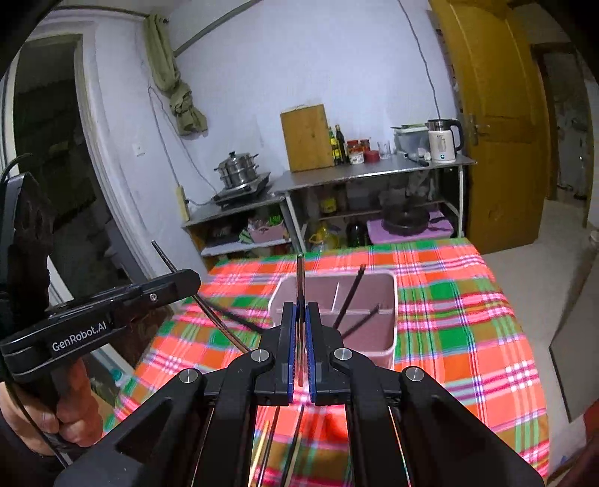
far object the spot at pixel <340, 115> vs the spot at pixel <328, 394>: The spot at pixel <340, 115>
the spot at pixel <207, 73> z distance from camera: 1.25 m
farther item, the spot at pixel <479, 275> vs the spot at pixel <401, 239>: The spot at pixel <401, 239>
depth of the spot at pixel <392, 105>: 1.22 m
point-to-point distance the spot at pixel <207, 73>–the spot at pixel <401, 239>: 1.79 m
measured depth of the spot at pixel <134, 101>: 0.93 m
